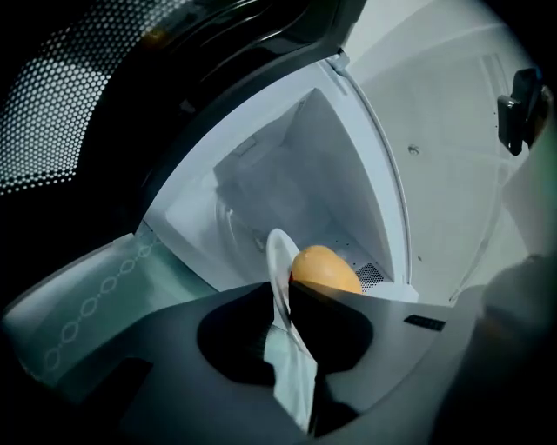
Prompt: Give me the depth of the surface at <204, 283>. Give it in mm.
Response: Maybe 157 mm.

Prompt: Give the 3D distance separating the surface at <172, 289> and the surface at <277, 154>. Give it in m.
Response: Estimated: 0.357 m.

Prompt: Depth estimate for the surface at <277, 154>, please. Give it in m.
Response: It's about 0.333 m away.

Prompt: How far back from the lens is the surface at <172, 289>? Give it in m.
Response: I'd say 0.118 m.

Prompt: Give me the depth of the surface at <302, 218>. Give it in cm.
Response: Around 40.9 cm.

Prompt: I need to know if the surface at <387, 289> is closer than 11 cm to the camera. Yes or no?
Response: no

